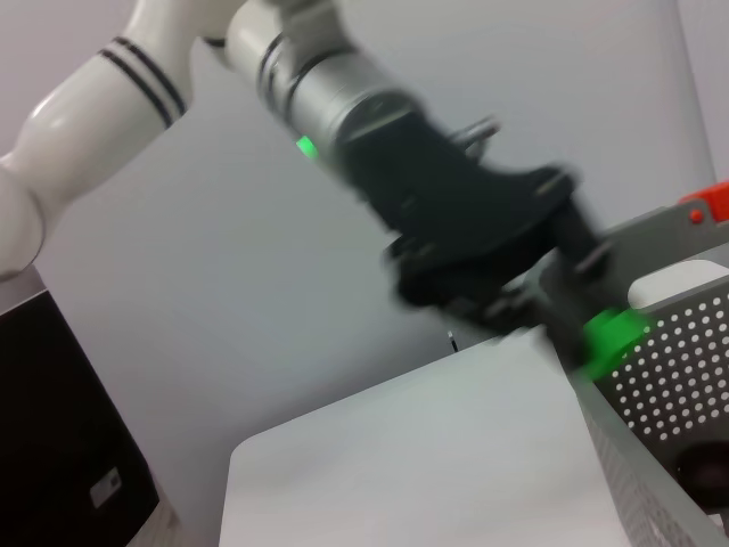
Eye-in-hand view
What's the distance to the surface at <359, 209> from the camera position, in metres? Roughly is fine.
0.78 m or so.
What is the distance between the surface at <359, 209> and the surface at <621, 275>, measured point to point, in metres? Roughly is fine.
They're about 0.37 m apart.
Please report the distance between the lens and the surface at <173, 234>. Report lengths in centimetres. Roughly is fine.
Estimated at 76 cm.
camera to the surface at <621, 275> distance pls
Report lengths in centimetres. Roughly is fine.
That's 46 cm.
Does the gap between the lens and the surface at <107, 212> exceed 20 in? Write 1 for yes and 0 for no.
1
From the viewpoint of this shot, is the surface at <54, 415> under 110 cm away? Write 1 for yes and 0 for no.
1
